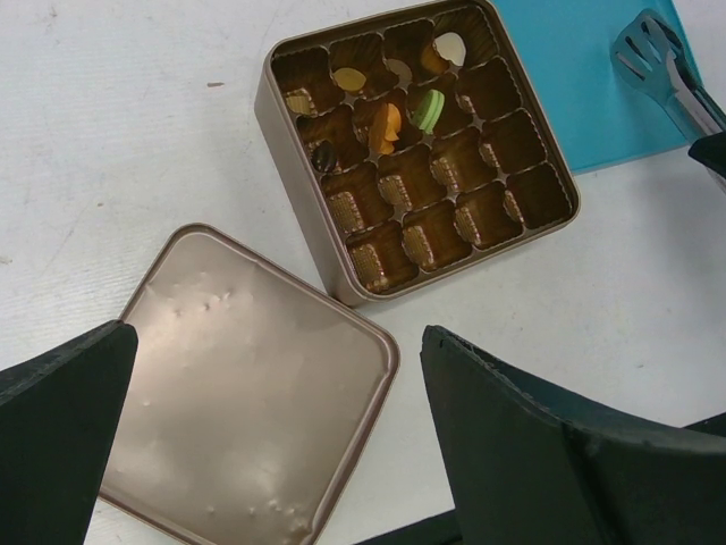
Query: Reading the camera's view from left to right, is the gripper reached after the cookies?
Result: No
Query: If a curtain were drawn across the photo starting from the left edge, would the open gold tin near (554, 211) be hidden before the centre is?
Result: No
